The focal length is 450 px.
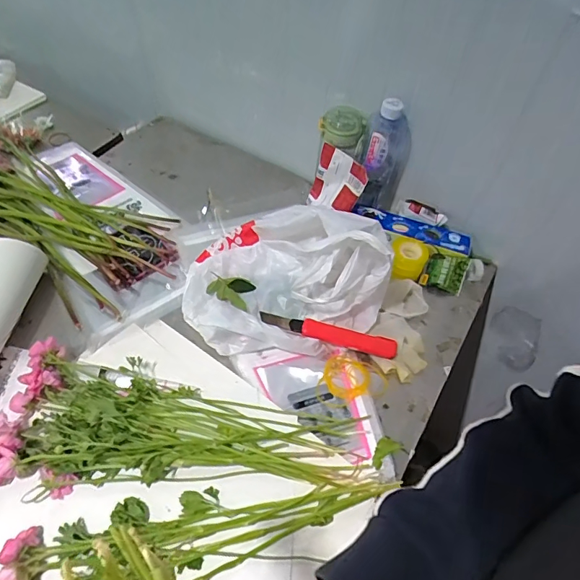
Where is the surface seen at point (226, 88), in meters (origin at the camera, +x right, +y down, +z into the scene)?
(-0.153, -0.488, 1.086)

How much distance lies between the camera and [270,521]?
1.746 feet

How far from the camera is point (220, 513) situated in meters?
0.535

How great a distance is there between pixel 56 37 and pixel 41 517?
1248mm

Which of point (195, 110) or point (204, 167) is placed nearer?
point (204, 167)

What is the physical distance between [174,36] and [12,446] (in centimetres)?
89.8

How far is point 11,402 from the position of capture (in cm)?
59.3

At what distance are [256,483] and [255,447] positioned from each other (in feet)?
0.143

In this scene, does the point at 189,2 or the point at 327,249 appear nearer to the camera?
the point at 327,249

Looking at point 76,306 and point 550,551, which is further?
point 76,306

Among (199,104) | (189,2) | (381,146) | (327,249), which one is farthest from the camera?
(199,104)

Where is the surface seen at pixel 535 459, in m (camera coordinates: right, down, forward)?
(0.178, 0.123, 0.326)

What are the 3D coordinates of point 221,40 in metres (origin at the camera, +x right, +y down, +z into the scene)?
(-0.145, -0.528, 0.947)

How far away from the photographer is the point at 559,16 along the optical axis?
47.7 centimetres

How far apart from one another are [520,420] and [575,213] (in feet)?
1.529

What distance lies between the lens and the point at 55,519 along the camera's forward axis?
0.524 m

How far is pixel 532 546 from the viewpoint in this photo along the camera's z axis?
0.921 feet

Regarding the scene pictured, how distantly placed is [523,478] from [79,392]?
1.726ft

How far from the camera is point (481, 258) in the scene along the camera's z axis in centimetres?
81.4

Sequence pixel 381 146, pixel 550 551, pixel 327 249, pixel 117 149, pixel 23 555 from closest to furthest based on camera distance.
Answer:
pixel 550 551 → pixel 23 555 → pixel 327 249 → pixel 381 146 → pixel 117 149

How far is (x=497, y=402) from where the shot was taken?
103.6 cm

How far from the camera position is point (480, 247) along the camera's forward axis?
798 mm

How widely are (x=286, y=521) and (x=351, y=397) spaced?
0.186 m
